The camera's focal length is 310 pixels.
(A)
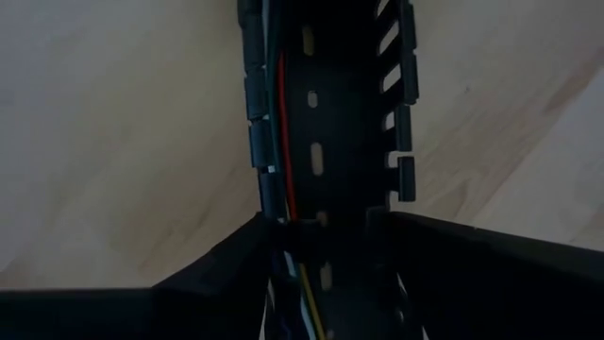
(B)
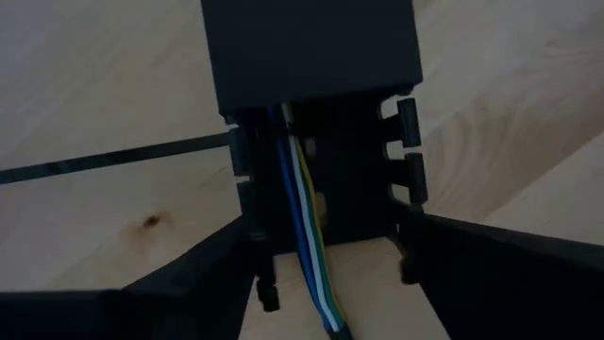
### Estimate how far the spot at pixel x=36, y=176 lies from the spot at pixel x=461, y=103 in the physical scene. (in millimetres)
about 174 millimeters

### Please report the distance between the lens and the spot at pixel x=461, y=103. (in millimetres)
about 126 millimeters

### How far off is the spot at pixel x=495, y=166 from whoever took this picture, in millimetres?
about 129 millimeters

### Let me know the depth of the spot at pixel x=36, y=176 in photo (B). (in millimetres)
about 119 millimeters

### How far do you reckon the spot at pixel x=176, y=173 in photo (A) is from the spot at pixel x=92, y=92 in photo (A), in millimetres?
about 46 millimeters

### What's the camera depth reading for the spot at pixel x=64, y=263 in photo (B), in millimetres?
about 121 millimeters

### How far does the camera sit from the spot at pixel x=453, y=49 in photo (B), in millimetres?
about 125 millimeters

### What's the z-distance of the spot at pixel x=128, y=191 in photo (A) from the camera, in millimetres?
about 118 millimeters

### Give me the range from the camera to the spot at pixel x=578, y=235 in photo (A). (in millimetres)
about 136 millimeters

